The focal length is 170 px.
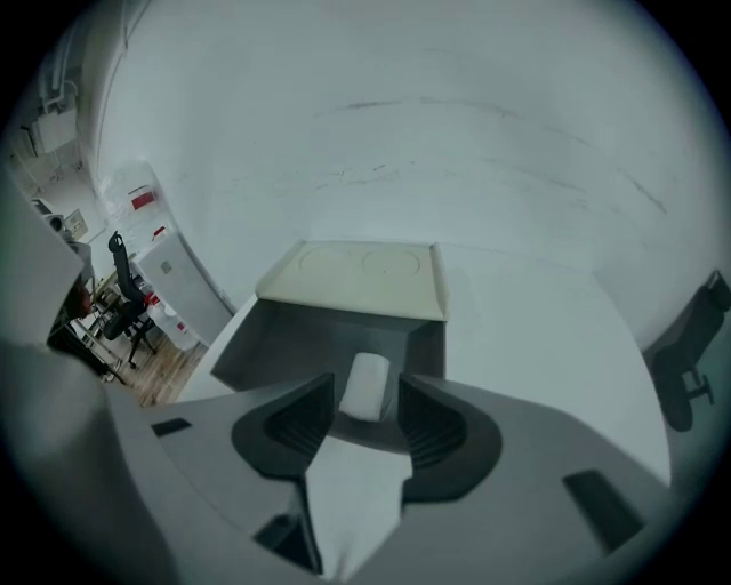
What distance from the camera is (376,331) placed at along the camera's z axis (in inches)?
8.47

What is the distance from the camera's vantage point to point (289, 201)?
0.397 m

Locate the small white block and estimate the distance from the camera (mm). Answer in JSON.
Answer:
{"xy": [368, 382], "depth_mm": 143}

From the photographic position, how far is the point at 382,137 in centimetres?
25.9

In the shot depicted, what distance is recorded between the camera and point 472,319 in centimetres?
22.3

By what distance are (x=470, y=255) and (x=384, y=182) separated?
24.0 centimetres

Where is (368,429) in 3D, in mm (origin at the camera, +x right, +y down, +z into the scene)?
(3, 133, 140)

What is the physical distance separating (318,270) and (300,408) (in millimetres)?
180

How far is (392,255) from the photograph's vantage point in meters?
0.231

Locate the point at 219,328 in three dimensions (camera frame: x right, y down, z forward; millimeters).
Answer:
(-990, 250, 951)

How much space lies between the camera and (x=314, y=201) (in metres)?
0.383

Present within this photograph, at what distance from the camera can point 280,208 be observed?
1.364 ft

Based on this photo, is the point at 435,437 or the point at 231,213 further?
the point at 231,213

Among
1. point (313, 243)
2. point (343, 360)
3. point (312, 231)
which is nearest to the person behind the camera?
point (343, 360)

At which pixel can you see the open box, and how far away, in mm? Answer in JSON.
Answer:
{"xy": [286, 334], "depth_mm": 225}

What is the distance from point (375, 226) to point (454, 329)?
287 millimetres

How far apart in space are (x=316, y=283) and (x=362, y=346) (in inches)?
3.70

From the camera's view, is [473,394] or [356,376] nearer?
[473,394]

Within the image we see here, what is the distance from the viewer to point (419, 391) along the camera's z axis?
79 mm
